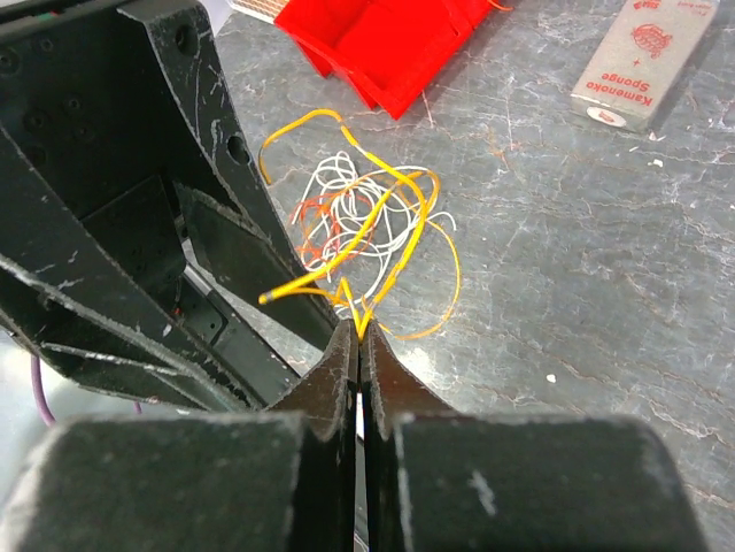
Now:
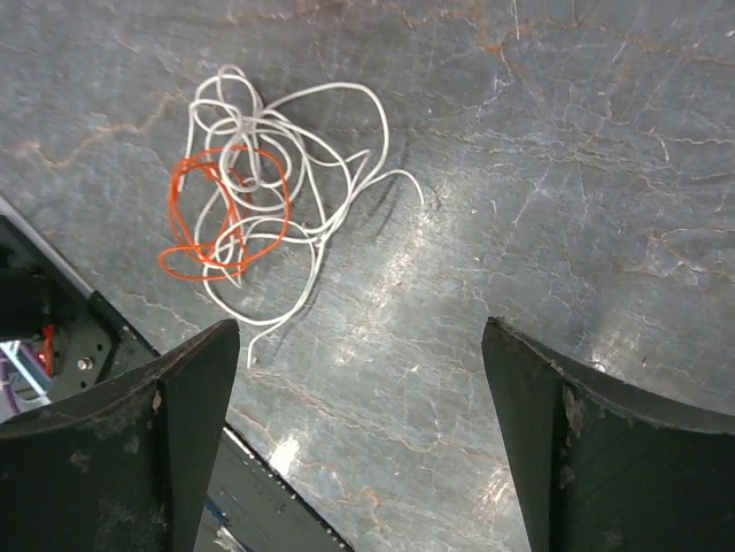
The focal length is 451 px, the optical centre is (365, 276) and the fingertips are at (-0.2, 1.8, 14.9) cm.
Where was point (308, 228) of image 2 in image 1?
[380, 244]
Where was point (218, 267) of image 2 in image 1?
[321, 262]
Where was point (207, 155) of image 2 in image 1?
[320, 199]
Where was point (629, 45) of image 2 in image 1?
[569, 157]
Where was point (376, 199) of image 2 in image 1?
[425, 231]
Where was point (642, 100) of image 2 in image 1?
[577, 183]
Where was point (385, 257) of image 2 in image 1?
[428, 265]
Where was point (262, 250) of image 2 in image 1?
[346, 259]
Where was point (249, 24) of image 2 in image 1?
[354, 132]
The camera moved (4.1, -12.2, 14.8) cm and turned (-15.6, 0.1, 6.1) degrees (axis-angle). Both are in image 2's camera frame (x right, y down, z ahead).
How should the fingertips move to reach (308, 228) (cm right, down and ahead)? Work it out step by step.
Match in image 1: (380, 244)
Lens distortion: small
With the camera's turn undone = (380, 244) rotated by (15.6, -0.1, -6.1) degrees = (370, 114)
Parallax in y = 114 - 228 = -114 px
Pixels from centre = 114 - 276 = -162 px
Depth = (focal length * move down - pixels from centre * move ahead) / parallax = (451 * (-12.2) - (-162) * 14.8) / (-114) = (-5502.2 - (-2397.6)) / (-114) = -3104.6 / (-114) = 27.2 cm
Right of the camera = (x - centre x) * depth / focal length = (308 - 365) * 27.2 / 451 = -3.4 cm
Down from the camera = (y - centre y) * depth / focal length = (228 - 276) * 27.2 / 451 = -2.9 cm
From the fingertips = (right, down, depth) - fingertips = (-3.4, -2.9, 27.2) - (-0.2, 1.8, 14.9) = (-3.2, -4.7, 12.3) cm
Would the fingertips close on that exact spot? no
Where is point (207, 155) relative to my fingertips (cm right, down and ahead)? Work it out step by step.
Match in image 1: (320, 199)
Lens distortion: small
With the camera's turn undone = (320, 199) rotated by (15.6, -0.1, -6.1) degrees = (300, 69)
Parallax in x = 300 - 207 = 93 px
Pixels from centre = 300 - 365 = -65 px
Depth = (focal length * move right - pixels from centre * move ahead) / parallax = (451 * 4.1 - (-65) * 14.8) / 93 = (1849.1 - (-962)) / 93 = 2811.1 / 93 = 30.2 cm
Right of the camera = (x - centre x) * depth / focal length = (207 - 365) * 30.2 / 451 = -10.6 cm
Down from the camera = (y - centre y) * depth / focal length = (155 - 276) * 30.2 / 451 = -8.1 cm
From the fingertips = (right, down, depth) - fingertips = (-10.6, -8.1, 30.2) - (-0.2, 1.8, 14.9) = (-10.4, -9.9, 15.3) cm
Would the fingertips close on that exact spot? no
